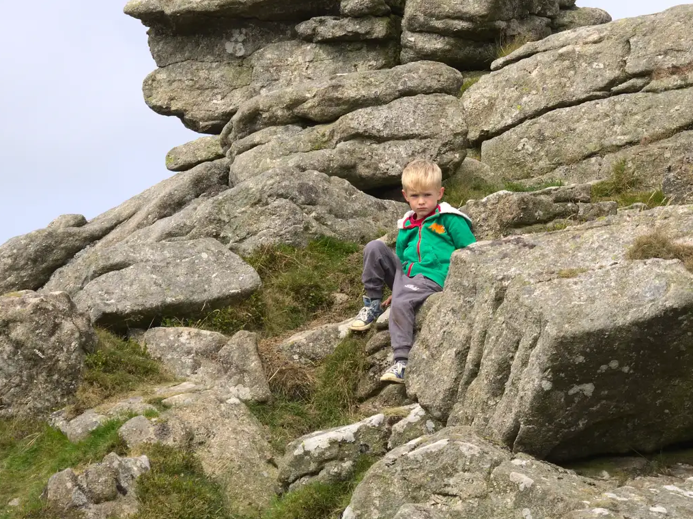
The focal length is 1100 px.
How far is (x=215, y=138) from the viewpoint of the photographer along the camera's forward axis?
30721 mm

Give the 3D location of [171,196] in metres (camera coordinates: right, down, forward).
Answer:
(-4.07, -1.46, 25.72)

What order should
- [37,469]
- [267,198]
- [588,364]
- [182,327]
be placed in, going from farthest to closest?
[267,198], [182,327], [37,469], [588,364]

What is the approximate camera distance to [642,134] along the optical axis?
2397 centimetres

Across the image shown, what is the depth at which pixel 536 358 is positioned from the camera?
12.3 meters

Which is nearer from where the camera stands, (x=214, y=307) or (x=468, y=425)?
(x=468, y=425)

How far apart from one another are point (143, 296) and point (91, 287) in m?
1.06

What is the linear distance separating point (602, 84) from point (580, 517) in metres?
16.7

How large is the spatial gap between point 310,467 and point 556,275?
3869mm

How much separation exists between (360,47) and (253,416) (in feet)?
54.1

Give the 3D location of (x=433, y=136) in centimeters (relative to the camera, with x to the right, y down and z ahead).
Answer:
(197, -277, 2464)

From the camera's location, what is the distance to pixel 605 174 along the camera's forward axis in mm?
23679

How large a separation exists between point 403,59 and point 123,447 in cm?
1710

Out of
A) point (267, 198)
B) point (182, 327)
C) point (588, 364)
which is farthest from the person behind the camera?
point (267, 198)

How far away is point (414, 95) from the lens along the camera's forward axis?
26.0 metres

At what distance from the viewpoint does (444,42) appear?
28.7 meters

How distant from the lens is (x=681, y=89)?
24.2 metres

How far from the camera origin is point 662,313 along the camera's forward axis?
464 inches

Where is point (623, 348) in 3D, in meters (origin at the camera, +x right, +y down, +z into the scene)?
(3.03, 0.98, 11.91)

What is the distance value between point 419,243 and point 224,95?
1575cm

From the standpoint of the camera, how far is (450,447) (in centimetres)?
1212

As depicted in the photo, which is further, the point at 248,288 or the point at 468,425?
the point at 248,288
